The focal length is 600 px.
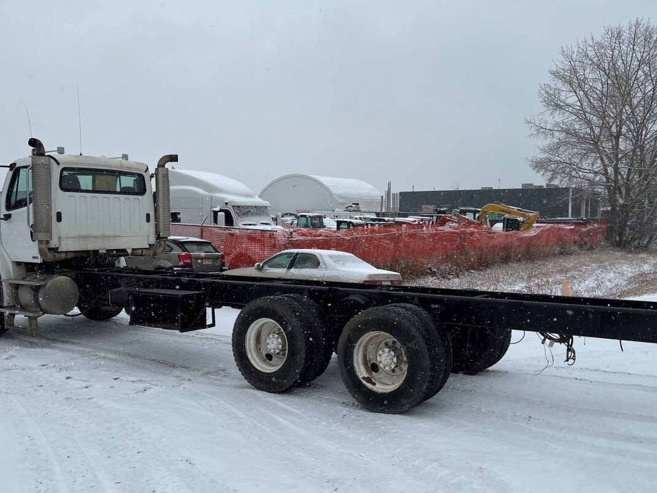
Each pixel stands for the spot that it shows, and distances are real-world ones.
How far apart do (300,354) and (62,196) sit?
4676 mm

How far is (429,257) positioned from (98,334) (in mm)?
10604

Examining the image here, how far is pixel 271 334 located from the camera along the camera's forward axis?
6614mm

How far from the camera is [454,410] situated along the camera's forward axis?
5.94m

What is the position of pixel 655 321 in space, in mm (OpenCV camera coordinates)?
(2700, 619, 4948)

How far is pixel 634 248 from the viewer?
113 ft

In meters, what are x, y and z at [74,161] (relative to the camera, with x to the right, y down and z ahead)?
(-3.71, -1.25, 8.83)

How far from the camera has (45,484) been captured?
4.15m

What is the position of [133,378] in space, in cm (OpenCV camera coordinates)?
(-232, 157, 713)

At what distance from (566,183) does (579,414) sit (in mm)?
33883

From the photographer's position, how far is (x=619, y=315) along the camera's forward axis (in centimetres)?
508

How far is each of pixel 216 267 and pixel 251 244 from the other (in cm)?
410

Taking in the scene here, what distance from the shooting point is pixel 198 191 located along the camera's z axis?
86.9 feet

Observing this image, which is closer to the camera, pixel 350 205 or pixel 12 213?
pixel 12 213

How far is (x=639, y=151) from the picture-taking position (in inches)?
1364

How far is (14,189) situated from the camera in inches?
355

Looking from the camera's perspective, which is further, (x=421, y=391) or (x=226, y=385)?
(x=226, y=385)

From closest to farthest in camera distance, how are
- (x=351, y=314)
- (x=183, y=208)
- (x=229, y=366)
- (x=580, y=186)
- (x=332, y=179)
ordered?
(x=351, y=314), (x=229, y=366), (x=183, y=208), (x=580, y=186), (x=332, y=179)

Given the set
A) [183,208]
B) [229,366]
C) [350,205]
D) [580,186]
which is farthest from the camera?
[350,205]

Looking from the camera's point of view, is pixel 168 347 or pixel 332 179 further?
pixel 332 179

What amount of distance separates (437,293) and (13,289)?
659cm

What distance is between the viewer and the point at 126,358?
27.0 ft

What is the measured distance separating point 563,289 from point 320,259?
181 inches
